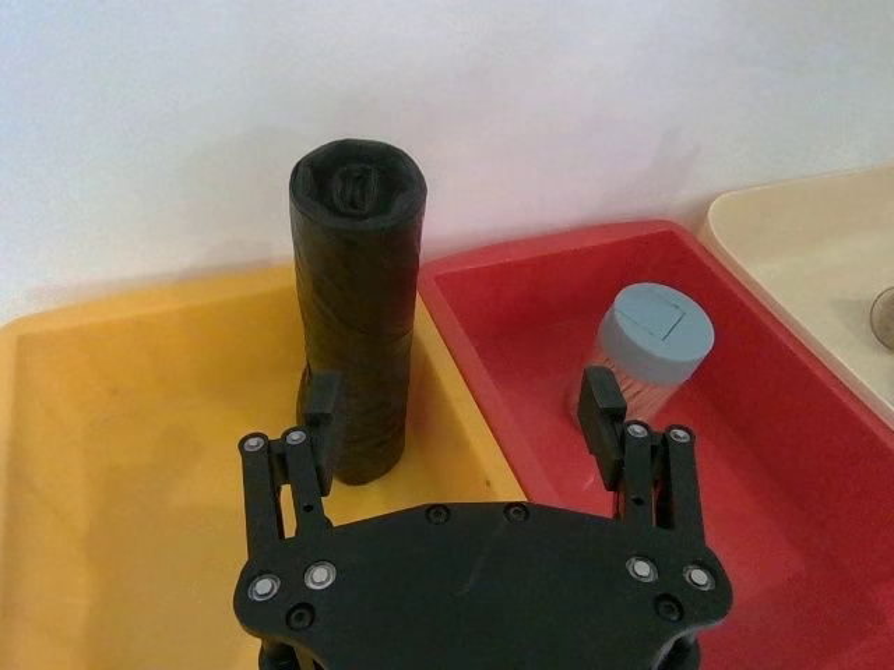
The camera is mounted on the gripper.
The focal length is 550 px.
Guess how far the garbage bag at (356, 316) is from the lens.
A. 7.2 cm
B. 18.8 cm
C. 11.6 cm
B.
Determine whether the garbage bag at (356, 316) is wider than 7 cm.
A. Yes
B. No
B.
